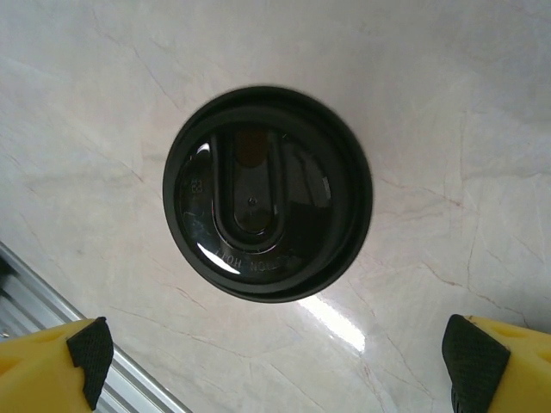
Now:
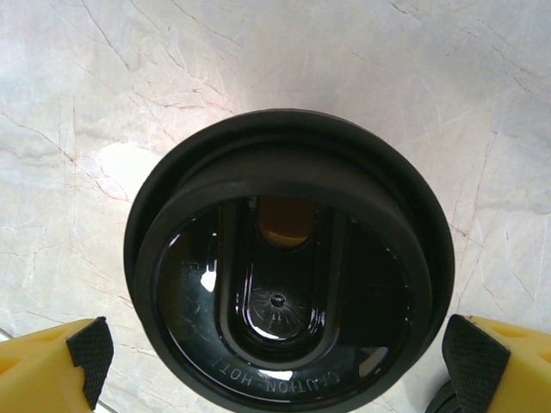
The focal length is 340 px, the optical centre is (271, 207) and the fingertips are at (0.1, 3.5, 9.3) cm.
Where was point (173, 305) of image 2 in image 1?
[189, 212]
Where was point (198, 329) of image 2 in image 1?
[204, 228]
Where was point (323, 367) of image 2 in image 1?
[284, 249]
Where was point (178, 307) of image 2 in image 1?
[192, 213]
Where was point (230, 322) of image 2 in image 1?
[221, 216]
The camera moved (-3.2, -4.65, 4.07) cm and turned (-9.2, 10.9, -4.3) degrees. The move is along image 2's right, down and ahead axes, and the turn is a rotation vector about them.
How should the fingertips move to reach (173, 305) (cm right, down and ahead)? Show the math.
Match in image 1: (189, 212)
Lens distortion: small
Without the rotation = (189, 212) rotated by (9.2, -10.9, 4.3) degrees = (117, 146)
Disparity in y = 146 - 305 = -159 px
Pixels from centre = 146 - 207 = -61 px
Depth = (focal length * move down - pixels from centre * move ahead) / disparity = (340 * (-4.65) - (-61) * 4.07) / (-159) = (-1581 - (-248.27)) / (-159) = -1332.73 / (-159) = 8.4 cm
Right of the camera = (x - centre x) * depth / focal length = (173 - 271) * 8.4 / 340 = -2.4 cm
Down from the camera = (y - centre y) * depth / focal length = (305 - 207) * 8.4 / 340 = 2.4 cm
From the fingertips = (right, down, depth) - fingertips = (-2.4, 2.4, 8.4) - (0.1, 3.5, 9.3) = (-2.5, -1.1, -0.9) cm
Is that point where the fingertips would close? maybe
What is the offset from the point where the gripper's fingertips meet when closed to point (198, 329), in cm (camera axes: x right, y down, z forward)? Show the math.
Match in image 1: (204, 228)
Lens distortion: small
Without the rotation = (204, 228) rotated by (9.2, -10.9, 4.3) degrees = (133, 165)
Disparity in y = 165 - 329 = -164 px
Pixels from centre = 165 - 207 = -42 px
Depth = (focal length * move down - pixels from centre * move ahead) / disparity = (340 * (-4.65) - (-42) * 4.07) / (-164) = (-1581 - (-170.94)) / (-164) = -1410.06 / (-164) = 8.6 cm
Right of the camera = (x - centre x) * depth / focal length = (198 - 271) * 8.6 / 340 = -1.8 cm
Down from the camera = (y - centre y) * depth / focal length = (329 - 207) * 8.6 / 340 = 3.1 cm
From the fingertips = (right, down, depth) - fingertips = (-1.8, 3.1, 8.6) - (0.1, 3.5, 9.3) = (-1.9, -0.4, -0.7) cm
Is that point where the fingertips would close? yes
